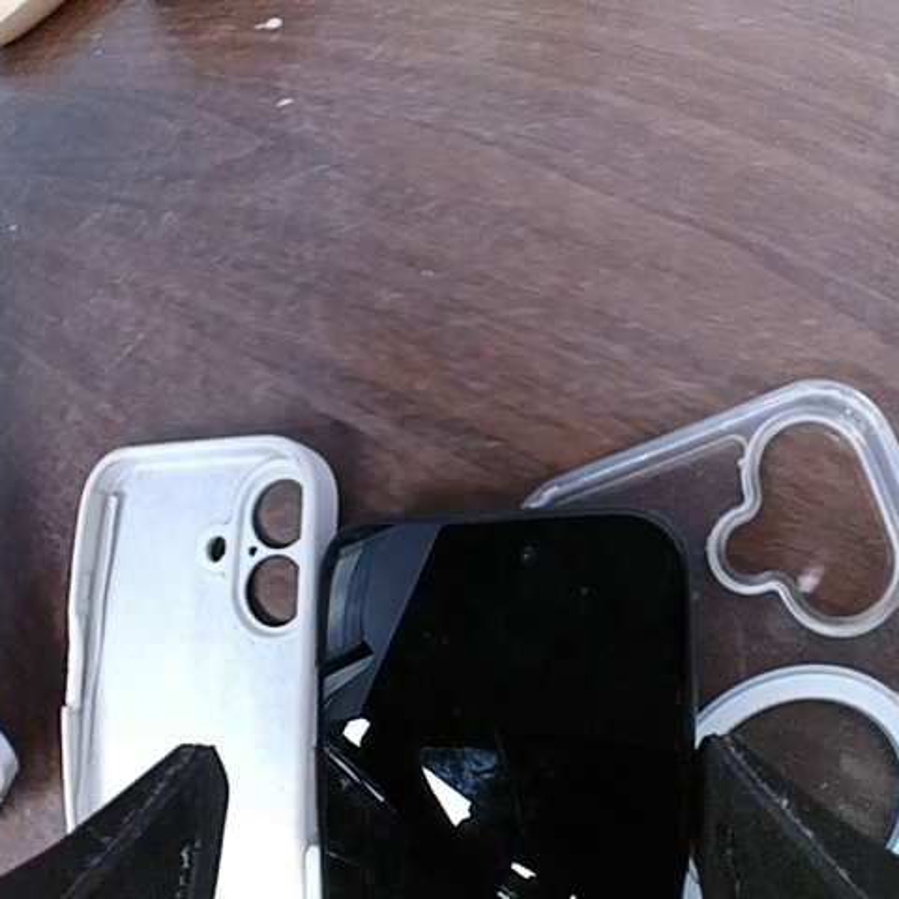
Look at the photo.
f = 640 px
TCP centering move for the dark phone near 506,710: right 9 mm and up 9 mm
remaining gripper advance to the dark phone near 506,710: 9 mm
